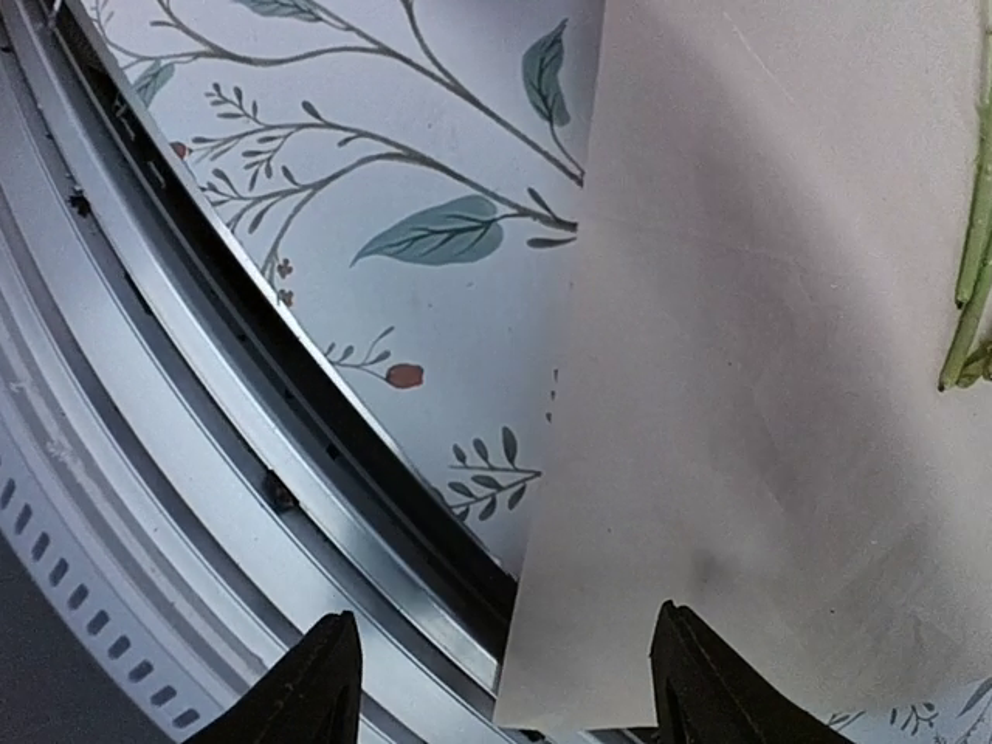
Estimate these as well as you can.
[request] What's the image-vertical offset of the paper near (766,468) from the gripper's line in the wrist camera? Give it in centimeters.
[reply] 1.5 cm up
[request] Is the gripper going to be short of the paper even after moving 1 cm in the direction it points?
A) Yes
B) No
[reply] A
[request] Is the paper on the gripper's right or left side?
A) right
B) left
[reply] A
